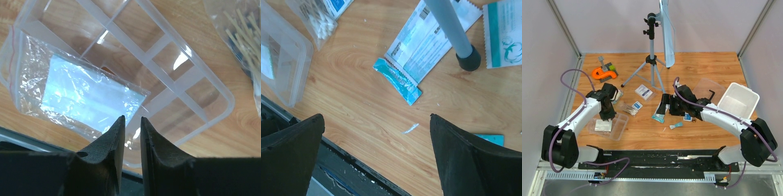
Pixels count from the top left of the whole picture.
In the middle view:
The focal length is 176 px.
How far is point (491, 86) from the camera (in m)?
0.177
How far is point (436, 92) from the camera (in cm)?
21.0
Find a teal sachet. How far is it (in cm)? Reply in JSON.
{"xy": [397, 81], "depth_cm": 22.8}
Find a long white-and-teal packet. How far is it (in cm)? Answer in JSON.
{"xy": [427, 36], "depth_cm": 19.6}
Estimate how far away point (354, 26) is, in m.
0.249
